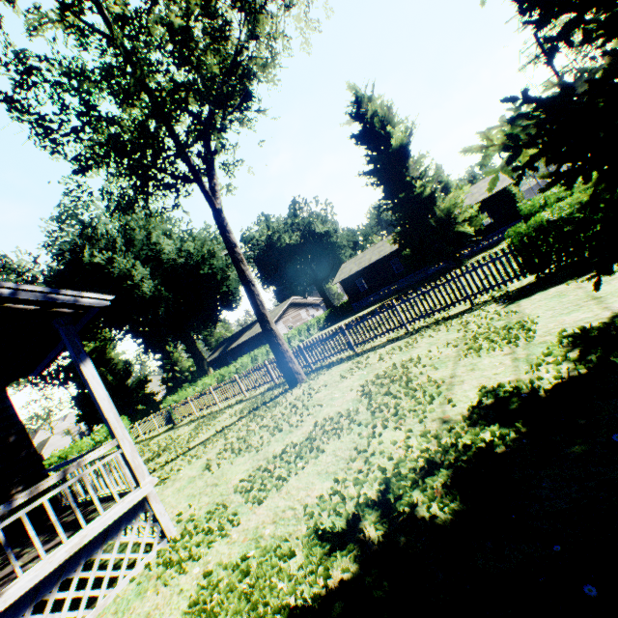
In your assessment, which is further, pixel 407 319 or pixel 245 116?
pixel 245 116

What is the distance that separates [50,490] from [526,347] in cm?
1189

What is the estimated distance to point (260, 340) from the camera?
42062 millimetres

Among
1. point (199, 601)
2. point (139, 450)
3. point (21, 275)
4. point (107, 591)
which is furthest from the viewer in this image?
point (21, 275)

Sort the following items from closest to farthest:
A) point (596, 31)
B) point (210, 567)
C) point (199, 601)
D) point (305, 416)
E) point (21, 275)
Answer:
point (596, 31)
point (199, 601)
point (210, 567)
point (305, 416)
point (21, 275)

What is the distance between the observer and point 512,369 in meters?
5.18

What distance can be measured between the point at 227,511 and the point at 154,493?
1.41 metres

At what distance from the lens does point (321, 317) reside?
133 ft

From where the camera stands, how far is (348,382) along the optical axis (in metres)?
9.55

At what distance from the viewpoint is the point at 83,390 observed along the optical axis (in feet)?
177

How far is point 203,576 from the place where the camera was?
4.02 metres

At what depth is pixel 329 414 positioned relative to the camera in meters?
7.62

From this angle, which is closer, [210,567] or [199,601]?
[199,601]

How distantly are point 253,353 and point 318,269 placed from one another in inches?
1399

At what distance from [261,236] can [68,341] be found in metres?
54.2

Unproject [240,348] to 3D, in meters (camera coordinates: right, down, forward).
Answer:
(-9.98, 5.73, 45.31)

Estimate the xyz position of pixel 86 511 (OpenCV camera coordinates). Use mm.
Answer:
(-4578, 4161, 6355)

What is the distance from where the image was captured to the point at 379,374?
877cm

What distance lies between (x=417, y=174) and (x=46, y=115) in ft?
96.8

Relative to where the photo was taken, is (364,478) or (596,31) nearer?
(596,31)

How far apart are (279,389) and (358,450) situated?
960 cm

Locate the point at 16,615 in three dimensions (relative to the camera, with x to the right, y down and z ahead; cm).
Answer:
(-376, 394, 397)

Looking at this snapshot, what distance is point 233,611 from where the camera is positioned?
3201mm
